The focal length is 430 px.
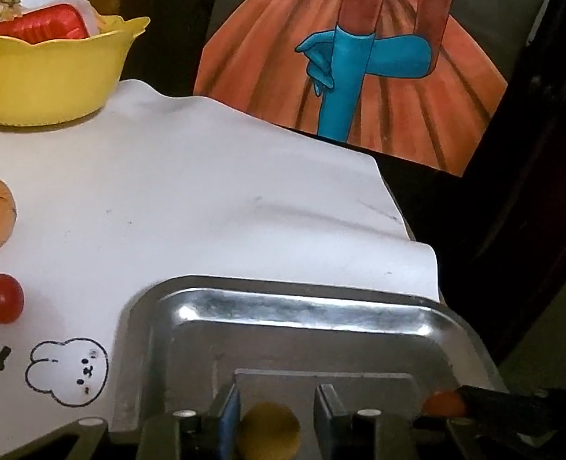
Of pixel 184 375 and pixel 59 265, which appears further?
pixel 59 265

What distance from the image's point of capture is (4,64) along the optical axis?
28.2 cm

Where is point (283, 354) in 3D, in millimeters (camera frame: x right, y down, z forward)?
(1, 65, 216)

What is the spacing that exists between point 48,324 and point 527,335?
2.800 feet

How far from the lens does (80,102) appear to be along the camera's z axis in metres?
0.360

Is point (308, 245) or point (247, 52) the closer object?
point (308, 245)

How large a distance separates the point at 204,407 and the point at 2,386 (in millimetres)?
95

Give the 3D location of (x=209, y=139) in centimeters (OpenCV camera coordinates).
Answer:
(-7.4, -9.5, 43.2)

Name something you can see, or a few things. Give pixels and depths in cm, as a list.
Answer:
- tan round fruit (267,435): 15.1 cm
- red tomato (0,298): 17.3 cm
- steel tray (302,304): 23.7 cm

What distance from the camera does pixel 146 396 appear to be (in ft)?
0.541

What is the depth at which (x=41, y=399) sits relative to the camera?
0.154m

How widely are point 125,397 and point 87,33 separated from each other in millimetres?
316

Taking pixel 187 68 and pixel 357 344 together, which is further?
pixel 187 68

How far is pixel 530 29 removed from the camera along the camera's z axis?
710 millimetres

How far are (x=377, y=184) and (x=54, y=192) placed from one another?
324 mm

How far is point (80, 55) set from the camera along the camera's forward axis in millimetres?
315

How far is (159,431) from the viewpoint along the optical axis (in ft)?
0.285

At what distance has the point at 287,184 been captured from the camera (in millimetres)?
394
